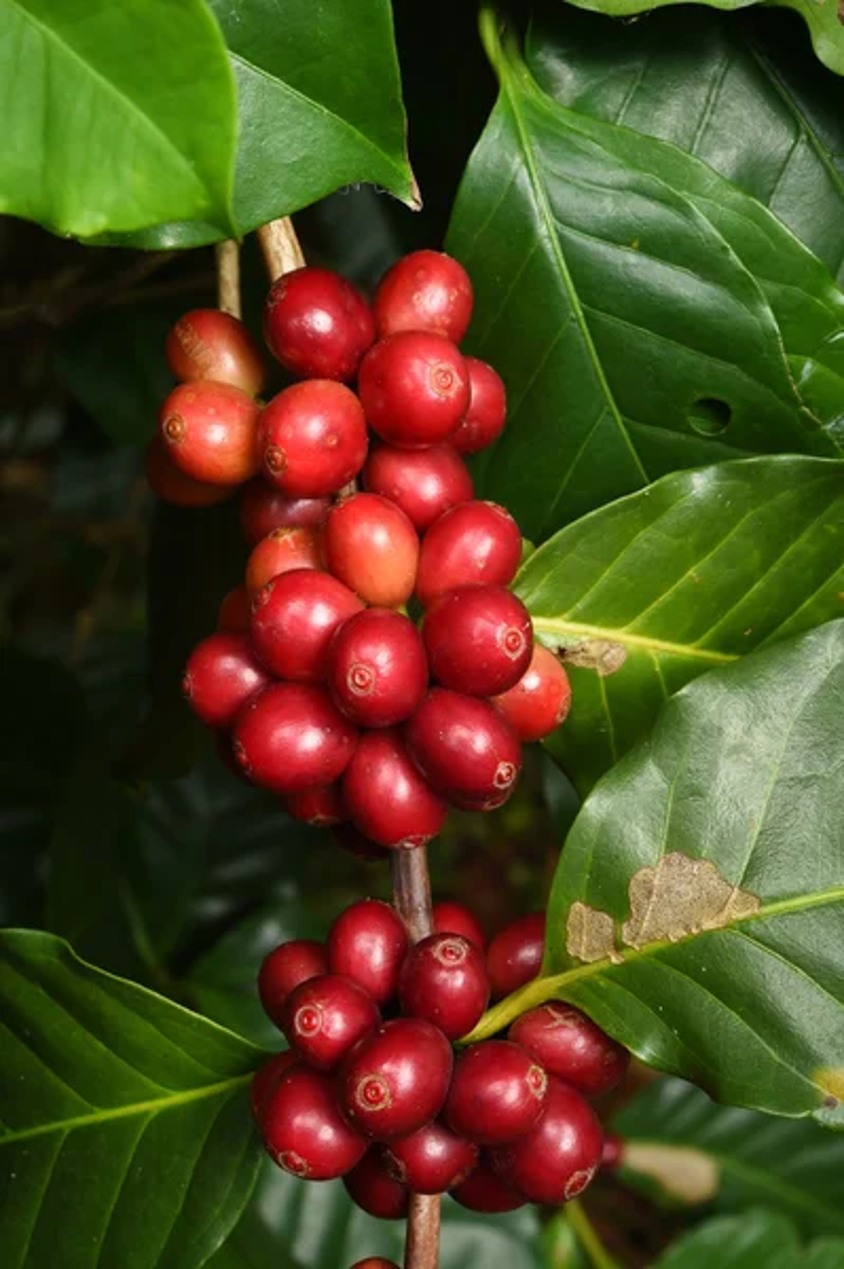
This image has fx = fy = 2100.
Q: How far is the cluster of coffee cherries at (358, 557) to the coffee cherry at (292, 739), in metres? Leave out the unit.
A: 0.024
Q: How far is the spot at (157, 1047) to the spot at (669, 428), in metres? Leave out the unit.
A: 0.111
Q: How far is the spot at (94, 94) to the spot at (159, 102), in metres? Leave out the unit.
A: 0.008
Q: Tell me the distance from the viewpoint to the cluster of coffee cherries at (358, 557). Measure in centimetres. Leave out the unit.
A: 26.0
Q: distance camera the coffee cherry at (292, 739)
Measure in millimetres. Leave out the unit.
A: 257
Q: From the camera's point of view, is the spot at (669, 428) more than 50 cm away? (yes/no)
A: No
